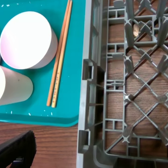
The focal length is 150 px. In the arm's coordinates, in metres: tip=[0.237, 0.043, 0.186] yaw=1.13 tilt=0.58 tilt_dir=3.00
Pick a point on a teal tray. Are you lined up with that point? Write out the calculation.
Teal tray: at (29, 116)
Where the gripper would land: (127, 114)
Error right in the picture ≈ -0.210 m
Error up in the picture ≈ -0.009 m
Picture right, in the arm's axes = (cos(yaw), sin(yaw)) = (cos(1.13), sin(1.13)) = (0.427, 0.904)
Picture up, in the arm's axes = (-sin(yaw), cos(yaw)) = (-0.904, 0.427)
Move = error right × picture right + error up × picture up = -0.210 × (0.427, 0.904) + (-0.009) × (-0.904, 0.427) = (-0.082, -0.194) m
Goal = tip + move = (0.237, 0.043) + (-0.082, -0.194) = (0.155, -0.151) m
Distance to move = √((-0.082)² + (-0.194)²) = 0.211 m
Lined up (within 0.02 m)? 0.211 ≥ 0.02, so no
